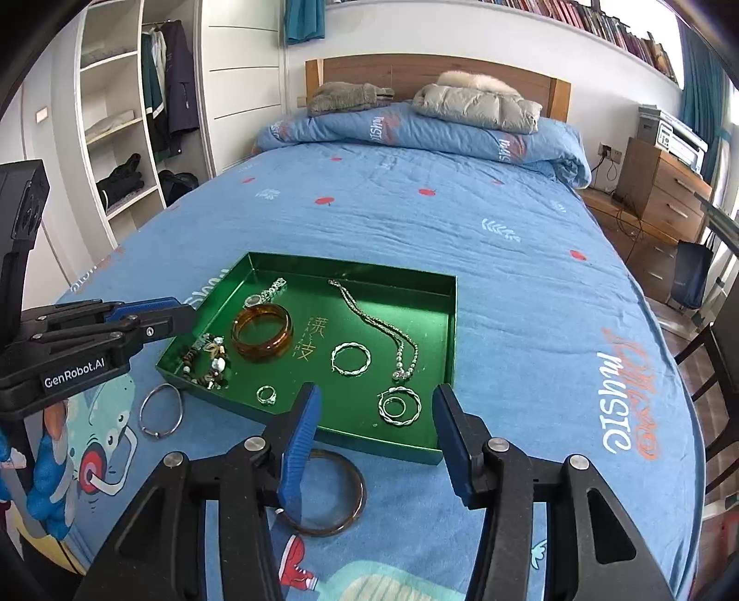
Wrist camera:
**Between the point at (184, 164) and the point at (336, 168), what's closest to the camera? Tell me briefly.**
The point at (336, 168), I think.

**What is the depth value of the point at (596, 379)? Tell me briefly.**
About 26.3 centimetres.

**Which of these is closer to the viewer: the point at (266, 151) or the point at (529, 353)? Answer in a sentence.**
That's the point at (529, 353).

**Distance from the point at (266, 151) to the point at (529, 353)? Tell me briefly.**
Somewhere around 144.4 centimetres.

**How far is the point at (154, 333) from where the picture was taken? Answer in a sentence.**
The camera is 12.4 centimetres from the point at (154, 333).

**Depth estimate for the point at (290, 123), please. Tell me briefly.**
Approximately 111.2 centimetres.

